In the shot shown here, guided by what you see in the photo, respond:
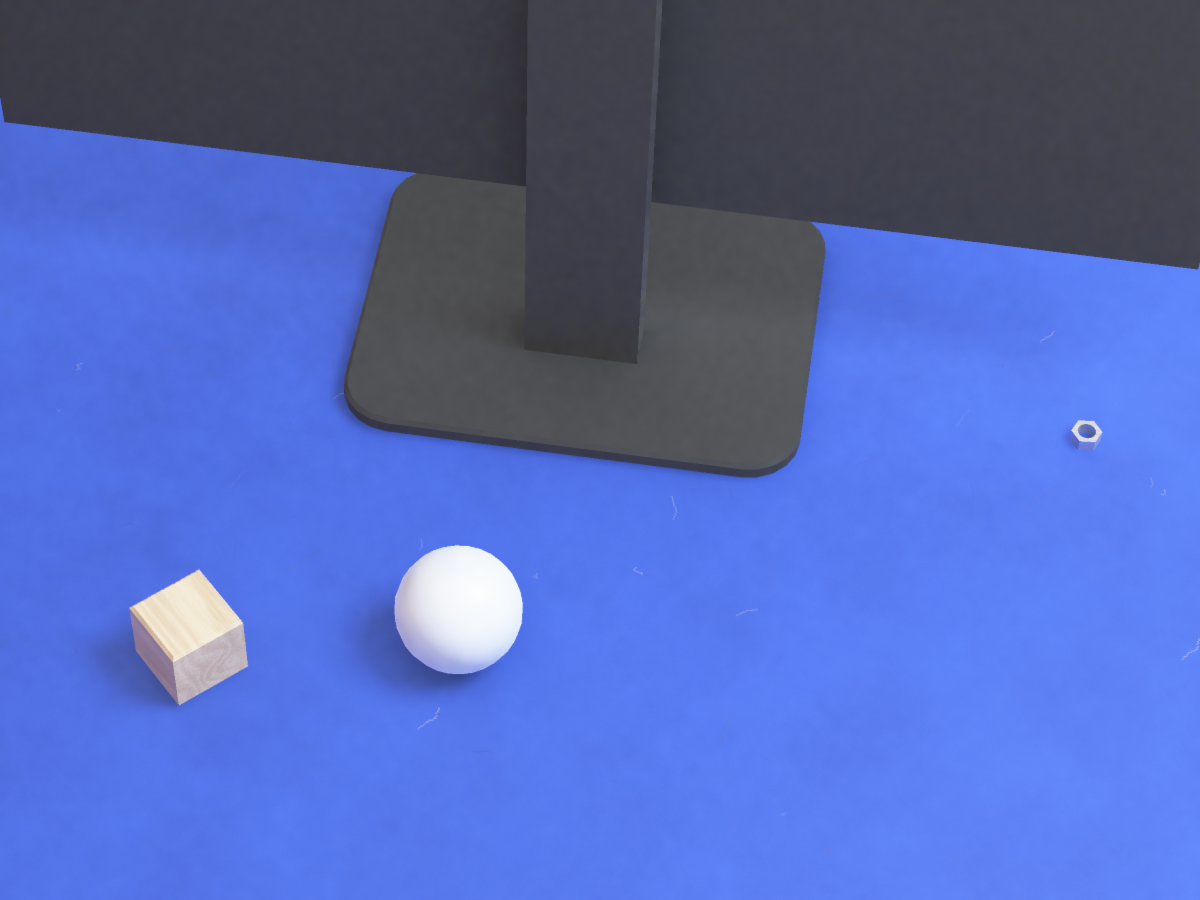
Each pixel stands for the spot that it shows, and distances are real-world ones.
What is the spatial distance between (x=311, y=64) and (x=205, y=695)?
0.946 ft

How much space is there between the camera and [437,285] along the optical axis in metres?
1.50

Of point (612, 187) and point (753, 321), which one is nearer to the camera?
point (612, 187)

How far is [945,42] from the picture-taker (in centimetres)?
132.0

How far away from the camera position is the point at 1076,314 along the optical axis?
151.4cm

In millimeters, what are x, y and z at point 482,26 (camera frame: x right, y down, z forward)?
(-52, -187, 1352)

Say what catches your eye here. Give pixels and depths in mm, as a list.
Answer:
- nut (1087, 429): 1463 mm
- block (189, 637): 1333 mm

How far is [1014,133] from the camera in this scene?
1355 mm

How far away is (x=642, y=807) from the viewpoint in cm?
132.7

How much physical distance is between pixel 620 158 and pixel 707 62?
0.191ft

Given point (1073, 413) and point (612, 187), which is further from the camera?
point (1073, 413)

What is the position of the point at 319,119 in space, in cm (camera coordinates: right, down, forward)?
(-12.9, -15.3, 141.2)

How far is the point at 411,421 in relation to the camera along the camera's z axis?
1.45 meters

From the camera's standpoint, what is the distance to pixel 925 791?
133.6cm

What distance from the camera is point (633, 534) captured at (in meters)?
1.42

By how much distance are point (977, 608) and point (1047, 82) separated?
0.24m

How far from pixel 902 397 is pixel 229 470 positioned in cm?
32.4
